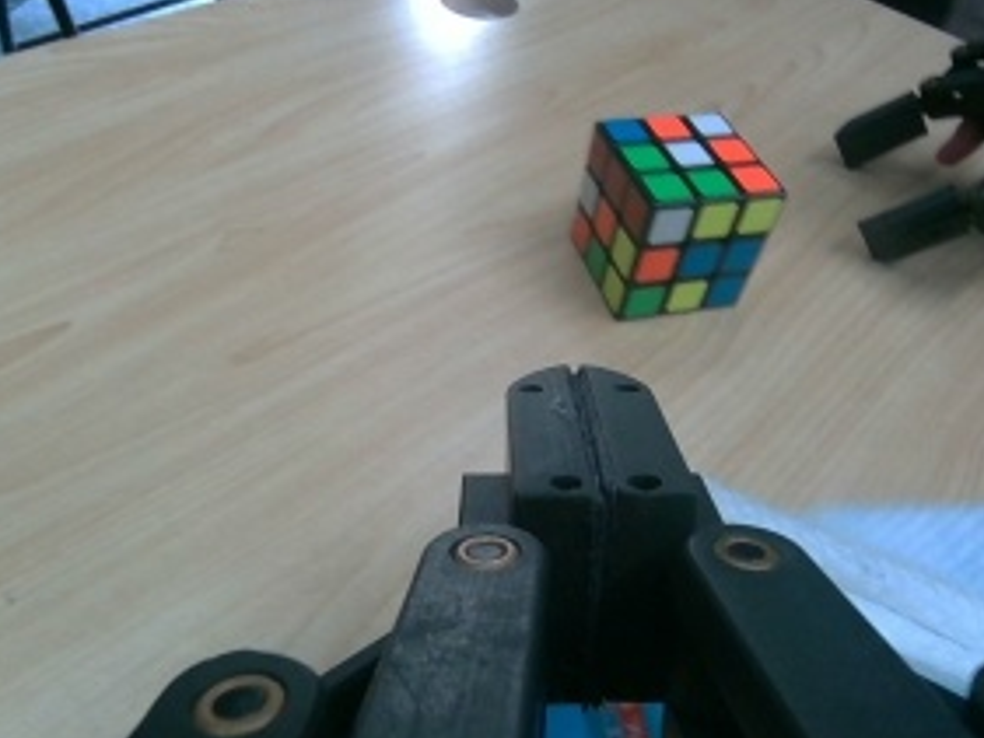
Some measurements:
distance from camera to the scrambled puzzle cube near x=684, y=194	27 centimeters
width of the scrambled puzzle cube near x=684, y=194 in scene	8 centimeters
